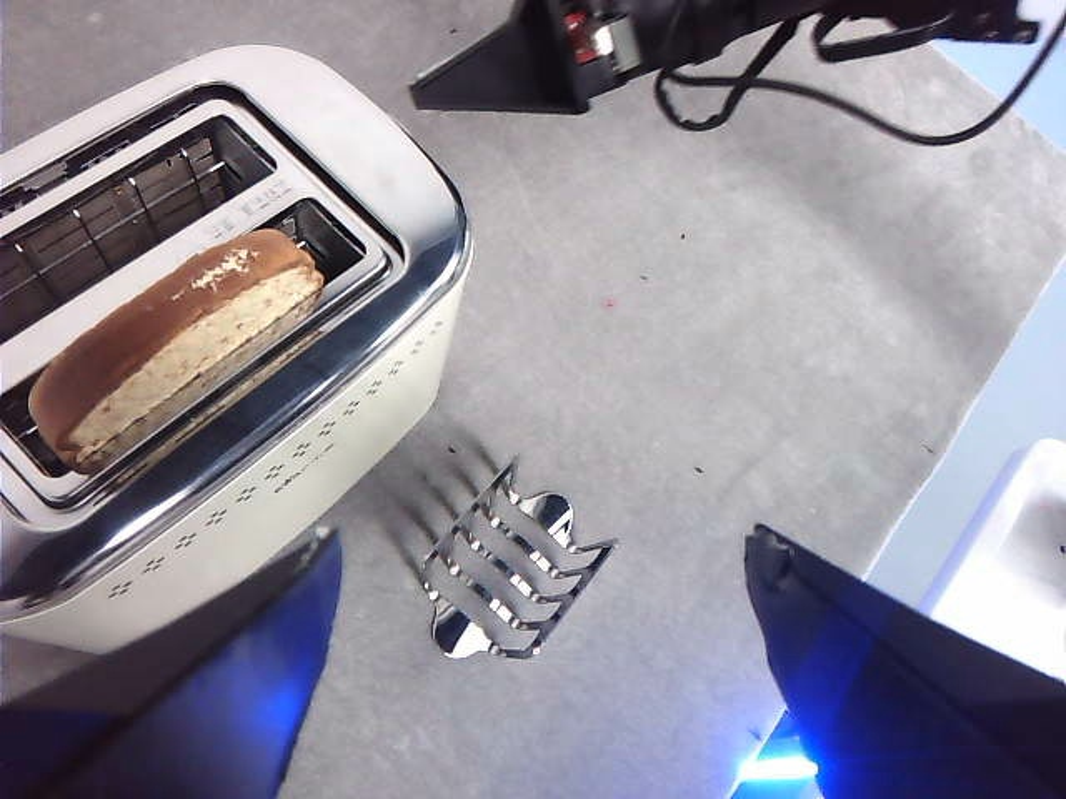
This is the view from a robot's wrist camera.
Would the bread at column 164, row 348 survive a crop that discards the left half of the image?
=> no
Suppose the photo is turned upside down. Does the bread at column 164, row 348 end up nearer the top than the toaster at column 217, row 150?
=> yes
